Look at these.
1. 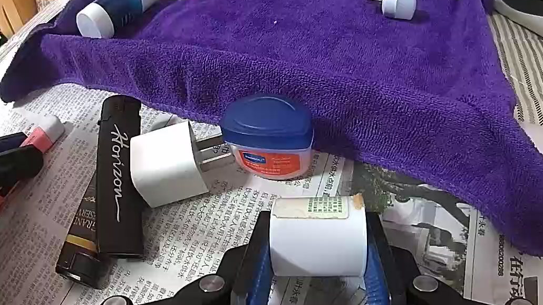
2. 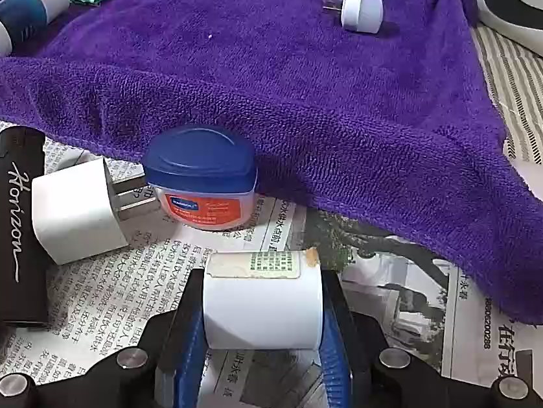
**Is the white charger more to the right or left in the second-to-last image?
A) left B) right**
A

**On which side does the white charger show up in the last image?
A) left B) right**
A

